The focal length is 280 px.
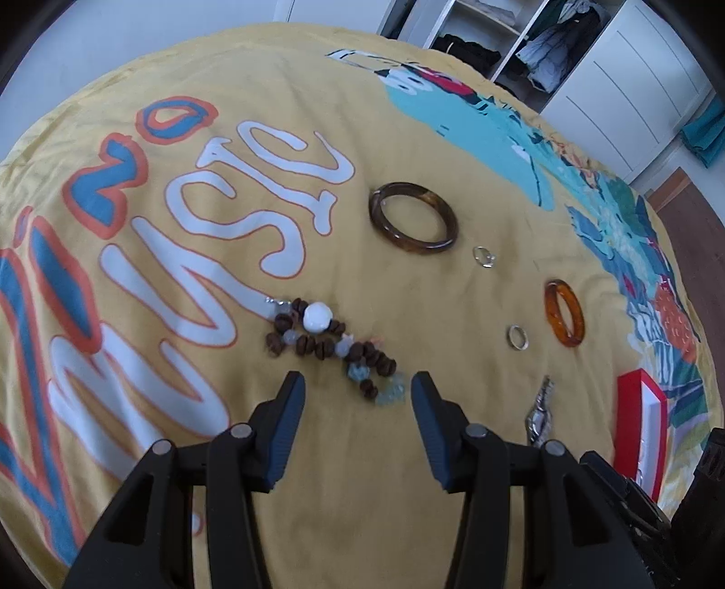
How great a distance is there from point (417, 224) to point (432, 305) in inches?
2.77

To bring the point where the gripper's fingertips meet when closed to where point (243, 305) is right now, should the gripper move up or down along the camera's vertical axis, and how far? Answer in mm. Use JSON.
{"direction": "up", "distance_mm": 35}

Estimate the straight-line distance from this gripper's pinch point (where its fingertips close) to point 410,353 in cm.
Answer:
4.3

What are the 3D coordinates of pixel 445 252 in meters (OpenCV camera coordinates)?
(0.067, -0.042, 0.207)

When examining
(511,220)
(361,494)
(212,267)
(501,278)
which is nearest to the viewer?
(361,494)

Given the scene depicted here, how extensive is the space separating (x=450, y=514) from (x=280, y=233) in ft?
0.645

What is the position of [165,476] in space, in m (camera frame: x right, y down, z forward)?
(-0.054, 0.047, 0.052)

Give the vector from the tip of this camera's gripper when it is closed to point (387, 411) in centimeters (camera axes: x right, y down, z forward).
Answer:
(1.5, 2.1, 0.9)

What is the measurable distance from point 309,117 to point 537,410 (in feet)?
1.073

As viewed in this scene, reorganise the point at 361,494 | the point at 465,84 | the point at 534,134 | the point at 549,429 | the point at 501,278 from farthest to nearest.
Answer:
the point at 534,134, the point at 465,84, the point at 501,278, the point at 549,429, the point at 361,494

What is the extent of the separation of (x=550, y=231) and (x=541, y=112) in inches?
49.99

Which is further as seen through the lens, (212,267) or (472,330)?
(472,330)

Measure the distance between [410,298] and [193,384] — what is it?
135 millimetres

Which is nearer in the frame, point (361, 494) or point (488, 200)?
point (361, 494)

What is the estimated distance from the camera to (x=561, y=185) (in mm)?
403

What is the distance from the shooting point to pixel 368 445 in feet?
0.419

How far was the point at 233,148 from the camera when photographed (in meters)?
0.176

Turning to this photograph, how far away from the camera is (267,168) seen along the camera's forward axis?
17.9 cm

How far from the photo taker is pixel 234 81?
0.226 meters

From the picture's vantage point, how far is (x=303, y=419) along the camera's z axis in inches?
4.82

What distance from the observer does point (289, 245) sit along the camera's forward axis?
0.161 m

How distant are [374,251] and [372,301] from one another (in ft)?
0.126

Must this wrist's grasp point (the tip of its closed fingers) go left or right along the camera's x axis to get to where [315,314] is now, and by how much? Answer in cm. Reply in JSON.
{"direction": "left", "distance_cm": 2.2}

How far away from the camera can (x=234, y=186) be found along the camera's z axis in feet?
0.532

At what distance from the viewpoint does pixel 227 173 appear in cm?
16.4

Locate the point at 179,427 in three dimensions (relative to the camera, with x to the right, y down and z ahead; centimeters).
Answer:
(-7.9, 5.3, 9.5)

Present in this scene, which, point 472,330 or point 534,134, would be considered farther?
point 534,134
